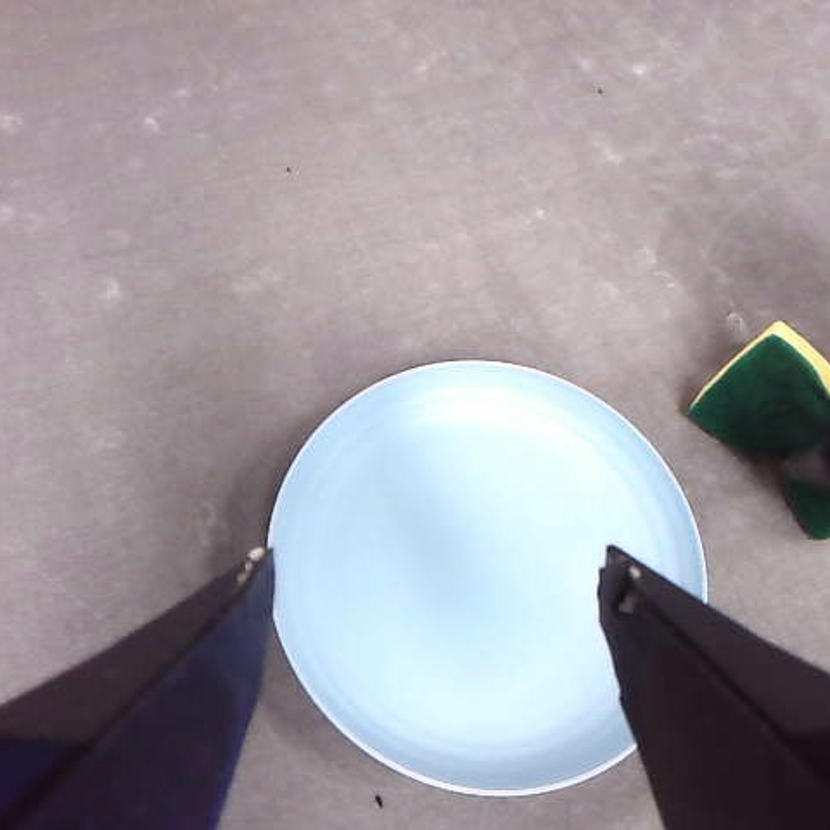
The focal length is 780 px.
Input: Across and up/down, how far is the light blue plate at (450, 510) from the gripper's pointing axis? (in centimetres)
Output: 0.6 cm right, 10.8 cm down
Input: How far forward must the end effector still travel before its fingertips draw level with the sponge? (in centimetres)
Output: ~25.2 cm
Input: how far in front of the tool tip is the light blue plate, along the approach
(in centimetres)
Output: ~23.3 cm
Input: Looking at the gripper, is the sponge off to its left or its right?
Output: Right
